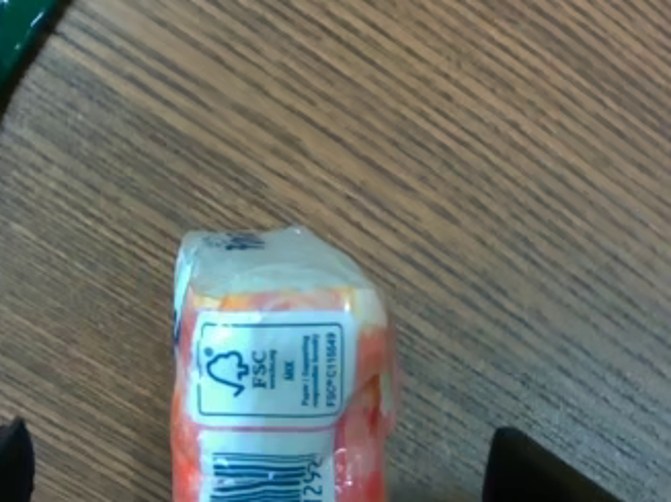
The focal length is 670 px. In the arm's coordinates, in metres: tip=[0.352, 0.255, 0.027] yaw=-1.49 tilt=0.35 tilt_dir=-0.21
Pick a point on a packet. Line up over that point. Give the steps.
Packet: pixel (286, 363)
Where the gripper would land: (257, 459)
Offset right in the picture: about 0.002 m
Offset up in the picture: about 0.020 m
Picture right, in the arm's axes = (cos(yaw), sin(yaw)) = (cos(-1.49), sin(-1.49)) = (0.081, -0.997)
Picture up, in the arm's axes = (-sin(yaw), cos(yaw)) = (0.997, 0.081)
Move = offset right * picture right + offset up * picture up = 0.002 * (0.081, -0.997) + 0.020 * (0.997, 0.081) = (0.020, 0.000) m
New position = tip + move = (0.352, 0.255) + (0.020, 0.000) = (0.372, 0.255) m
Distance to move = sqrt(0.020^2 + 0.000^2) = 0.02000 m
Lined up before the move (within 0.02 m)? 0.02000 >= 0.02, so no
